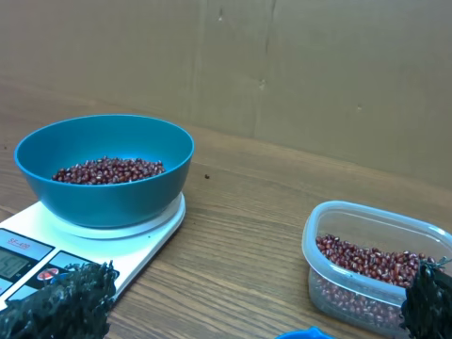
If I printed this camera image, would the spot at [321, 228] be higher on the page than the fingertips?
yes
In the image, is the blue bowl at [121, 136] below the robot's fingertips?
no
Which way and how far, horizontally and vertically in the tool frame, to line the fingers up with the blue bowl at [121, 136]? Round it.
left 0.19 m; down 0.05 m
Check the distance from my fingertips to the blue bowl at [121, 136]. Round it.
0.36 m
